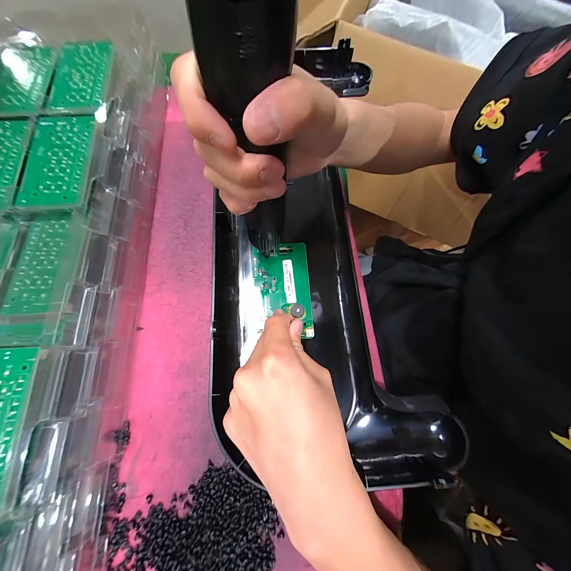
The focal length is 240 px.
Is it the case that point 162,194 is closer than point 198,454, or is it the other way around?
point 198,454

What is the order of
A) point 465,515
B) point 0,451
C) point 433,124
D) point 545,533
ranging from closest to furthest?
1. point 0,451
2. point 545,533
3. point 465,515
4. point 433,124

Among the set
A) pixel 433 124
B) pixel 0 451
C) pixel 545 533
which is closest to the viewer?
pixel 0 451

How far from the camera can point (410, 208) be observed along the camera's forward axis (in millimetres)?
511

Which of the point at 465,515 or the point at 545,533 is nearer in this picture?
the point at 545,533

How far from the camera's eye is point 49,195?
0.225m

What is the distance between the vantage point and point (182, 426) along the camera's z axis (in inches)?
8.89

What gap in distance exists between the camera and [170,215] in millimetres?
296

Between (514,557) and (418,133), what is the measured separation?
39.9 centimetres

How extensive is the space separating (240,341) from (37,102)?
338 mm

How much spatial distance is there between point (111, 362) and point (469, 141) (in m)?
0.438

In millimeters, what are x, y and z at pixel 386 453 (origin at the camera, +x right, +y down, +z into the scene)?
(88, 146, 210)

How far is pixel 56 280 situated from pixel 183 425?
0.173 m

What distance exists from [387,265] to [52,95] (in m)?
0.516

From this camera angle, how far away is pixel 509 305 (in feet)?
0.798

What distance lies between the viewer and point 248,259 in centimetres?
26.7

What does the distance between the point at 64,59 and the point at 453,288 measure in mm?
578

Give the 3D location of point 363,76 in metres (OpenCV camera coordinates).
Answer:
(0.109, -0.293, 0.337)

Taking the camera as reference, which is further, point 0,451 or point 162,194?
point 162,194

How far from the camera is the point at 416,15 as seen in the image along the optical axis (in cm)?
38.0

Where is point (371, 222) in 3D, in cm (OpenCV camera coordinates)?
(25.5, -18.6, 71.3)

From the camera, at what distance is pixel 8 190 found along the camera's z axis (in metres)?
0.228

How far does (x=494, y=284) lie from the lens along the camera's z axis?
0.256 meters
